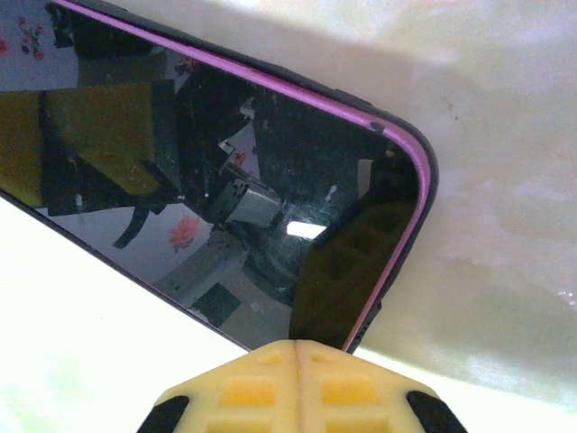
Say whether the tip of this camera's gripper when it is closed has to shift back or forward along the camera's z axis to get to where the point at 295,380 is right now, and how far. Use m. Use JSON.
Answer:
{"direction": "back", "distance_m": 0.024}

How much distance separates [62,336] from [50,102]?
94 mm

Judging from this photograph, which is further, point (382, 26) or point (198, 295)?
point (198, 295)

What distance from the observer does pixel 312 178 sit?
0.084m

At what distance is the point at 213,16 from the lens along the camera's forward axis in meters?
0.078

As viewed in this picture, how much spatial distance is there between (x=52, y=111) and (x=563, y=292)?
14.1 centimetres

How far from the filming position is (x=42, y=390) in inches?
6.46

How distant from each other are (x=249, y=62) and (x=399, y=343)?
0.076 meters

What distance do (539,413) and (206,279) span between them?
90 millimetres

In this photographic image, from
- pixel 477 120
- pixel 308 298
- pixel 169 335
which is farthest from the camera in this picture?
pixel 169 335

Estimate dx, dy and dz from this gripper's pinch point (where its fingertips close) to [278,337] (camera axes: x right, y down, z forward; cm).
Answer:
(-0.5, -0.1, 0.9)

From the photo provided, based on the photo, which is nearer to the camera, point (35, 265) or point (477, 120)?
point (477, 120)

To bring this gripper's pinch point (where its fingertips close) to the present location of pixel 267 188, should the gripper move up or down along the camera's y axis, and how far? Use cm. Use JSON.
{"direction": "up", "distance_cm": 4.4}

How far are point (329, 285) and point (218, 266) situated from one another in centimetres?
3.4

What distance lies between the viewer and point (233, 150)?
0.089 m

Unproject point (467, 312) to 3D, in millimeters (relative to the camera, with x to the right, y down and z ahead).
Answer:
(39, 21, 78)

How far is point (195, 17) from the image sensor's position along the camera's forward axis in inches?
3.15

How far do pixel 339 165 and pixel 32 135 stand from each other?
10.2 centimetres

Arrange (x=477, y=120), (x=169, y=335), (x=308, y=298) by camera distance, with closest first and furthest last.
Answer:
(x=477, y=120) → (x=308, y=298) → (x=169, y=335)

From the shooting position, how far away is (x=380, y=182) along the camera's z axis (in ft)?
0.255

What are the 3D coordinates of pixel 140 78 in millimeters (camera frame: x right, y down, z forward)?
(-40, -37, 92)

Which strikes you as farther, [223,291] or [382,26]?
[223,291]

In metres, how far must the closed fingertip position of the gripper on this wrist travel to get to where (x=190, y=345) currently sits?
0.042

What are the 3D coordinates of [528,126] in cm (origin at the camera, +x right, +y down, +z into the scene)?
(4.3, -1.6, 6.3)

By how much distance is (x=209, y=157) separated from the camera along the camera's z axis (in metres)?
0.093

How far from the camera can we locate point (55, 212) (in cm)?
12.0

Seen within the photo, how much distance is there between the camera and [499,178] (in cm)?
6.7
